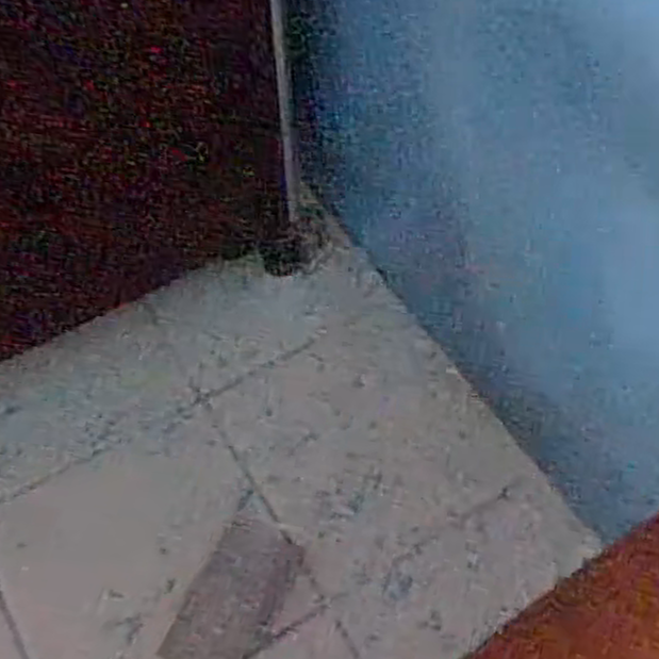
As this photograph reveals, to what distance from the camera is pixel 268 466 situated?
0.66 m

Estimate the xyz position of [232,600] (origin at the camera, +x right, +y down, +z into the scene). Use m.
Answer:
(-0.071, 0.200, 0.609)

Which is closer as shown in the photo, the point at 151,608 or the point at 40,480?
the point at 151,608

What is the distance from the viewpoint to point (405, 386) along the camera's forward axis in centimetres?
69.5

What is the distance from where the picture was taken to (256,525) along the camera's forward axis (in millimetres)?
635

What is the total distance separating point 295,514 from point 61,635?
0.19m

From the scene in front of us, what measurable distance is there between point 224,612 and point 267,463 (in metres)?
0.12

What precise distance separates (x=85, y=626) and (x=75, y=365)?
0.21m

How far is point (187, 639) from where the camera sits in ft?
1.96

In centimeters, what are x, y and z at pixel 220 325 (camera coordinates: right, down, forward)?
(-8.7, -0.3, 66.6)

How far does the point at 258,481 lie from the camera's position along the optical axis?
656 millimetres

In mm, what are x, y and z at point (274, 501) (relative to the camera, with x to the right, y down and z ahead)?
(-44, 137, 655)

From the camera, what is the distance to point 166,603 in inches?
23.89

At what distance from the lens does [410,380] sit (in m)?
0.70

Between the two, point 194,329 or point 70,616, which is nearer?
point 70,616

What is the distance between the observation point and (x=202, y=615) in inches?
23.84

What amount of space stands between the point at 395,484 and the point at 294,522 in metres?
0.09

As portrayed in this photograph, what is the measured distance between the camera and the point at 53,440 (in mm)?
690

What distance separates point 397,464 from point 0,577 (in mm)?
322

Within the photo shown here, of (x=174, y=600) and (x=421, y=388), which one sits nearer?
(x=174, y=600)
